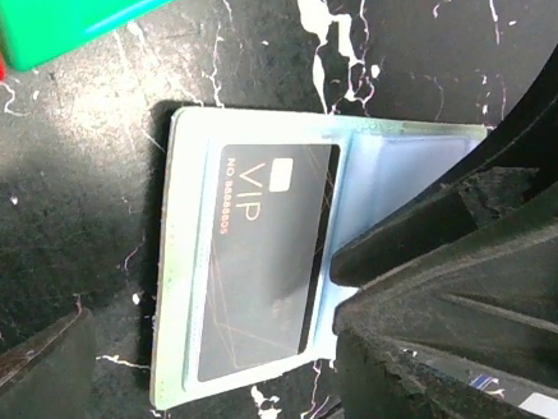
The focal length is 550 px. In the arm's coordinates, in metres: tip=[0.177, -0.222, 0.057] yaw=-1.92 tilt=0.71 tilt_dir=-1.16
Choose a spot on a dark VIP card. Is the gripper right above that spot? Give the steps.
Dark VIP card: at (276, 178)
Spot straight below the gripper: (143, 268)
Offset right in the picture ≈ 0.046 m
Offset up in the picture ≈ 0.026 m
Picture right, in the arm's axes = (cos(yaw), sin(yaw)) = (cos(-1.92), sin(-1.92)) = (-0.342, -0.940)
Picture up, in the arm's axes = (-sin(yaw), cos(yaw)) = (0.940, -0.342)
Move = offset right × picture right + offset up × picture up = 0.046 × (-0.342, -0.940) + 0.026 × (0.940, -0.342) = (0.009, -0.052) m
Target = tip + move = (0.177, -0.222) + (0.009, -0.052) = (0.186, -0.274) m
Distance to move = √(0.009² + (-0.052)²) = 0.053 m
Lined up (within 0.02 m)? 0.053 ≥ 0.02, so no
